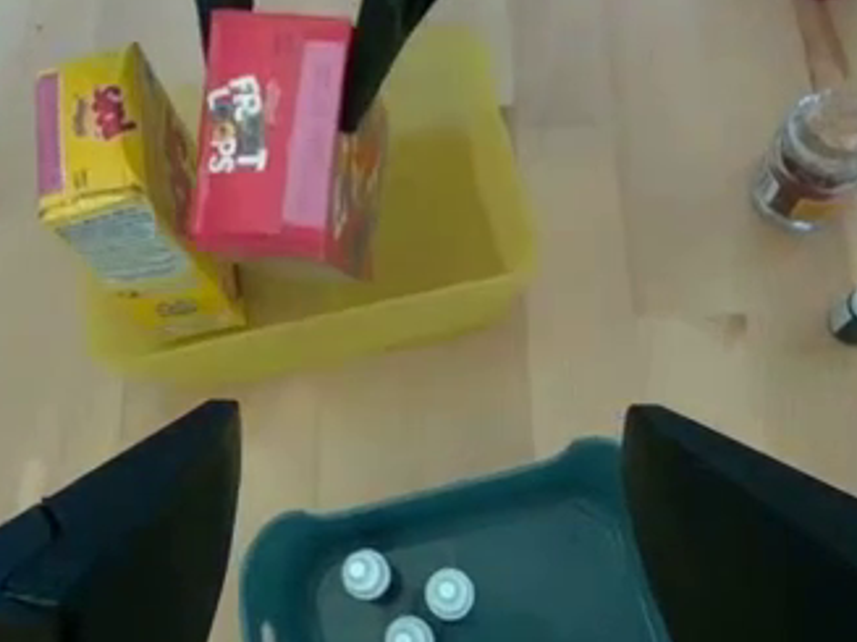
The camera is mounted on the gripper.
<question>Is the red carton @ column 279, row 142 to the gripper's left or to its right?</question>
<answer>Left, no doubt.</answer>
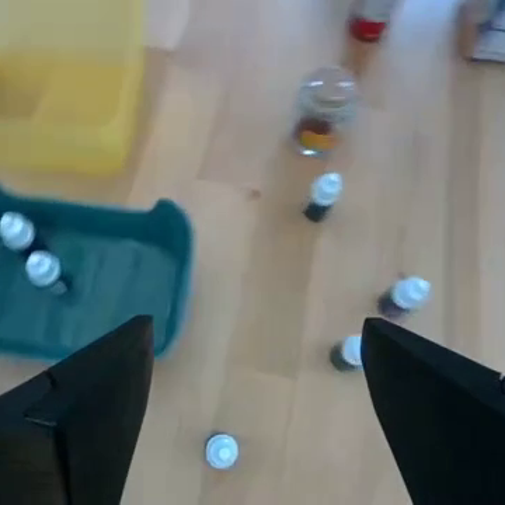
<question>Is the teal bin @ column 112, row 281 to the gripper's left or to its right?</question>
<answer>Left, no doubt.</answer>
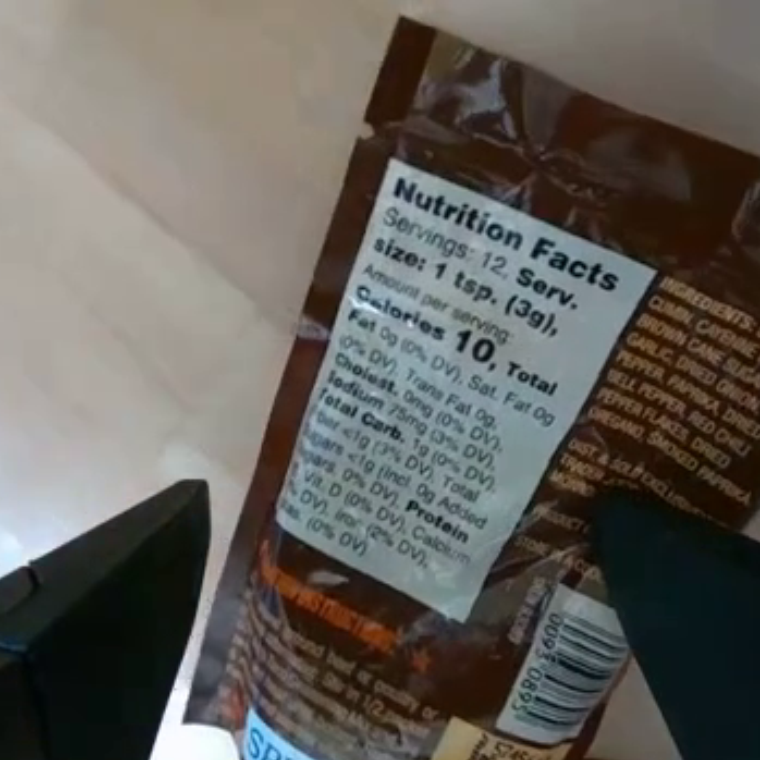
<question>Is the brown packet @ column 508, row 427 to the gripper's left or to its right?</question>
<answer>Right, no doubt.</answer>
